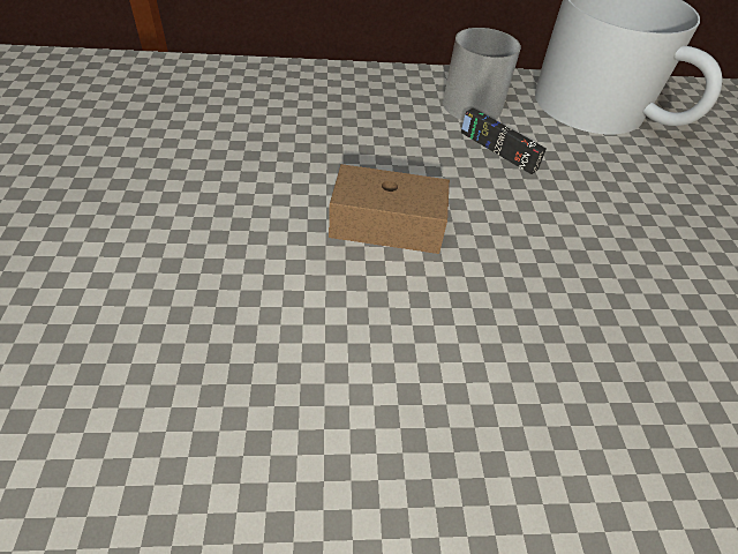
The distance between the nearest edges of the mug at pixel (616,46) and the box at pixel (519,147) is 71mm.
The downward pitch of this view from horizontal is 49°.
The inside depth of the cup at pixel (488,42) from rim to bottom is 51mm.
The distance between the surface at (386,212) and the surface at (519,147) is 134mm.
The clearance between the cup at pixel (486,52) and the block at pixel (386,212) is 115mm.
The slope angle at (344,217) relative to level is 90°.
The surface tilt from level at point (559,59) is 88°.
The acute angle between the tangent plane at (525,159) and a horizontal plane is 90°.
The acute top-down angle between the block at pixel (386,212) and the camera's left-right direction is 8°.
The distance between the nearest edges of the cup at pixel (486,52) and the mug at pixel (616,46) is 33mm.
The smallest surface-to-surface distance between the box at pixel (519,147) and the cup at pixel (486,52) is 12mm.
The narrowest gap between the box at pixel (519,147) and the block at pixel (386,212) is 82mm.
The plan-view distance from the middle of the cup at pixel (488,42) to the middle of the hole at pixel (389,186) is 163mm.
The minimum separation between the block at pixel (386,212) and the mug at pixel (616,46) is 160mm.
